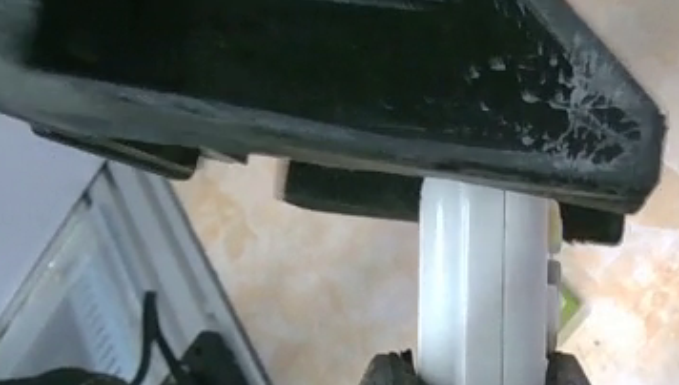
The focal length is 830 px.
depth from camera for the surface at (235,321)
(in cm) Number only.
54.3
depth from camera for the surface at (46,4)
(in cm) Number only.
11.2
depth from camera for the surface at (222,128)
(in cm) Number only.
11.4
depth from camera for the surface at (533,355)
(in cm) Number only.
11.4
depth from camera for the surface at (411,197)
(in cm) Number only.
17.9
